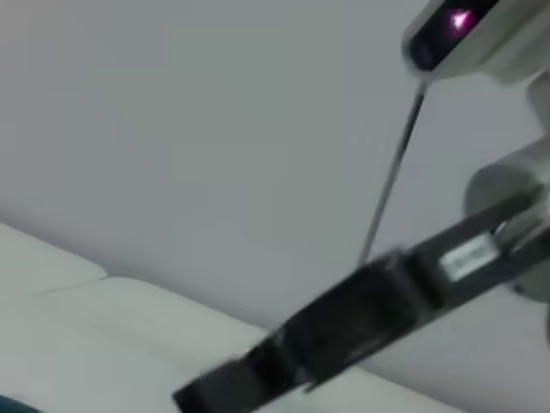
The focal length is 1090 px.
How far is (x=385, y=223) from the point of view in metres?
0.843

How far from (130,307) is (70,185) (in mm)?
162

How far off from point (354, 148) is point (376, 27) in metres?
0.089

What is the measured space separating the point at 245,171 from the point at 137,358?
0.224m

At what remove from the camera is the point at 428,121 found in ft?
2.719

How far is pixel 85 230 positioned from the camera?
0.919 meters

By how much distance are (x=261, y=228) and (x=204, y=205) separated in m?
0.052

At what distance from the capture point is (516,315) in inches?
32.24

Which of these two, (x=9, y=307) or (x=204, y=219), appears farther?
(x=204, y=219)

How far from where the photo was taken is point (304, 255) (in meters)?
0.862

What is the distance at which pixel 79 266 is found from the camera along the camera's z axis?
2.870ft

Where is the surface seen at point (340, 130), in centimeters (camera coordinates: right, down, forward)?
(4.9, -5.8, 84.8)

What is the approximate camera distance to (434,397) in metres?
0.833

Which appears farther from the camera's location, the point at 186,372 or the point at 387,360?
the point at 387,360

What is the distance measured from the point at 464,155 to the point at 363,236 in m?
0.095

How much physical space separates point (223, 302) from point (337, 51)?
0.709ft

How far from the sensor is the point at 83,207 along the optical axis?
918 mm

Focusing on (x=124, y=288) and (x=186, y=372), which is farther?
(x=124, y=288)

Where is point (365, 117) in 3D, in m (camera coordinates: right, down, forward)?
(0.067, -0.066, 0.842)

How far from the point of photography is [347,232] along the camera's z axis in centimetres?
85.1

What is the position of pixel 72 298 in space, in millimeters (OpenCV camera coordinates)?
(-146, 67, 781)
